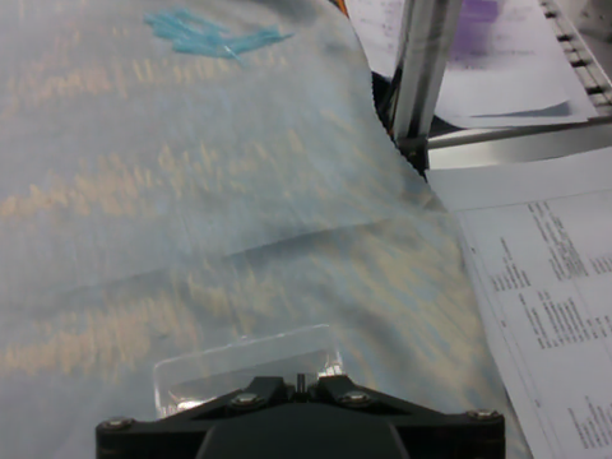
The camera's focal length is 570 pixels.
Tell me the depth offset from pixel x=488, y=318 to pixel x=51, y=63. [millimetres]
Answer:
Roughly 152 millimeters.
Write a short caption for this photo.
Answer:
A gripper hovers above a pale, patterned cloth with printed papers and a metal frame beside it.
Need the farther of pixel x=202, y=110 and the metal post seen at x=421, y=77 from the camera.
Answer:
Pixel x=202, y=110.
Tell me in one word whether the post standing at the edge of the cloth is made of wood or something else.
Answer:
Metal.
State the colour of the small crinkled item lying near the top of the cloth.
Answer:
The small crinkled item is bright blue.
